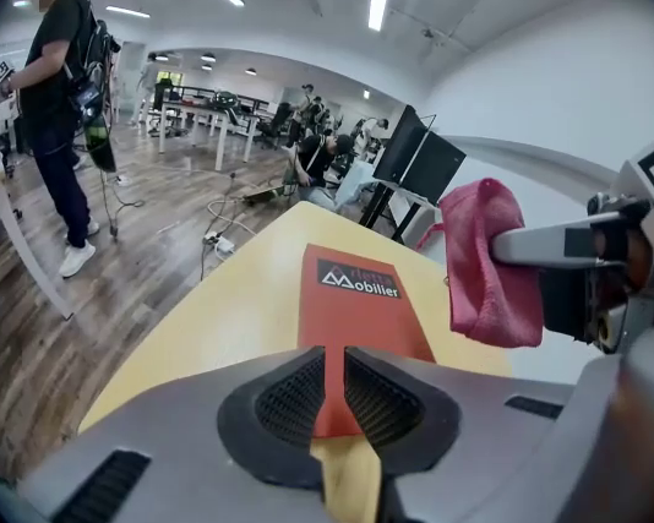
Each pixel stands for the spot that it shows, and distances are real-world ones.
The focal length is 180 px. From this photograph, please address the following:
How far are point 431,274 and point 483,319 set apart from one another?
0.396m

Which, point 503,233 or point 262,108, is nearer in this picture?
point 503,233

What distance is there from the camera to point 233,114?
159.1 cm

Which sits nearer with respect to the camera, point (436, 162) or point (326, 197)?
point (436, 162)

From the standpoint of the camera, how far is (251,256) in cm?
28.7

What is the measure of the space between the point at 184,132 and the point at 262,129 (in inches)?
61.86

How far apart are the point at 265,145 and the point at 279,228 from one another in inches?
174.09

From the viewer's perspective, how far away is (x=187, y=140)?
8.225ft

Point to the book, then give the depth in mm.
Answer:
(353, 310), 227 mm

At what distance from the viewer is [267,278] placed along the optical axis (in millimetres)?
265

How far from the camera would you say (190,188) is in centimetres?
155.0

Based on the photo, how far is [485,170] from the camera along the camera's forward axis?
3.703 feet

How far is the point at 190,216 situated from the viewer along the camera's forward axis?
4.220 ft

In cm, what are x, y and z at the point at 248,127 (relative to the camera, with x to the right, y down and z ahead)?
(-194.5, -319.8, 367.8)

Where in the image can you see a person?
(60, 104)

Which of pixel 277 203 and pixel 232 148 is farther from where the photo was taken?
pixel 232 148

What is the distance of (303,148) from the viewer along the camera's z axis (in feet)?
4.843

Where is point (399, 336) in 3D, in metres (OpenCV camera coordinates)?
(0.092, 0.097, 0.218)

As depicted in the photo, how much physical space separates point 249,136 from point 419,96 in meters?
3.428
